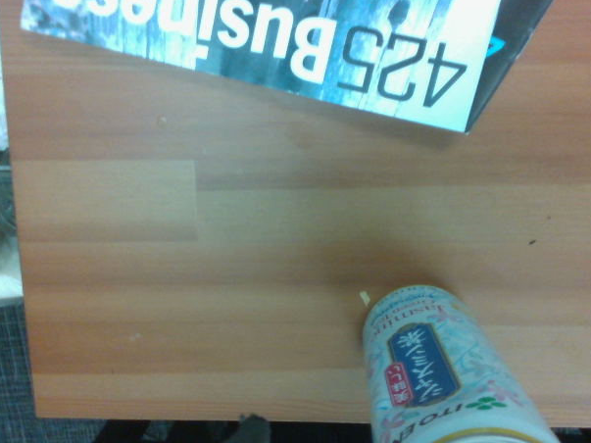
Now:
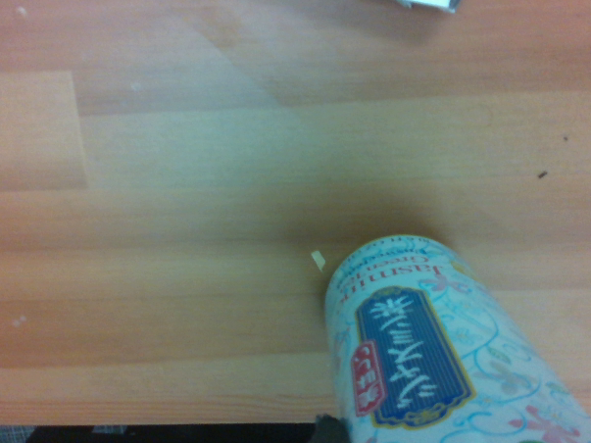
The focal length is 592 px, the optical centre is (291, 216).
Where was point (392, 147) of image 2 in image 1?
[421, 219]
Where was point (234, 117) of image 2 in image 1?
[308, 194]
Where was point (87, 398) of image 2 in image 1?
[185, 397]
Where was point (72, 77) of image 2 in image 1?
[194, 164]
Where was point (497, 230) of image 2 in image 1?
[497, 282]
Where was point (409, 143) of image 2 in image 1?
[434, 217]
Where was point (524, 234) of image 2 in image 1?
[517, 286]
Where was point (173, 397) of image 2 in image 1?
[250, 399]
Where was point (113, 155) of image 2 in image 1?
[218, 218]
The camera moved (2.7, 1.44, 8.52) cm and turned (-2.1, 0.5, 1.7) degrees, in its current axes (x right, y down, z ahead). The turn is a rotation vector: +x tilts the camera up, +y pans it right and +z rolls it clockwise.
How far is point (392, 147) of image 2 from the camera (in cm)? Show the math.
Same point in image 1: (421, 219)
Lens distortion: small
With the camera's turn undone = (421, 219) rotated by (2.1, -0.5, -1.7) degrees = (415, 194)
Parallax in y = 194 - 147 = 47 px
Pixels from centre = 194 - 216 = -22 px
Depth = (focal length × move down - pixels from centre × move ahead) / parallax = (592 × 1.44 - (-22) × 8.52) / 47 = (852.48 - (-187.44)) / 47 = 1039.92 / 47 = 22.1 cm
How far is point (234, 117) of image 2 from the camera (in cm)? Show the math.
Same point in image 1: (308, 194)
Lens distortion: small
With the camera's turn undone = (308, 194) rotated by (2.1, -0.5, -1.7) degrees = (302, 172)
Parallax in x = 302 - 234 = 68 px
Pixels from centre = 302 - 291 = 11 px
Depth = (focal length × move right - pixels from centre × move ahead) / parallax = (592 × 2.7 - 11 × 8.52) / 68 = (1598.4 - 93.72) / 68 = 1504.68 / 68 = 22.1 cm
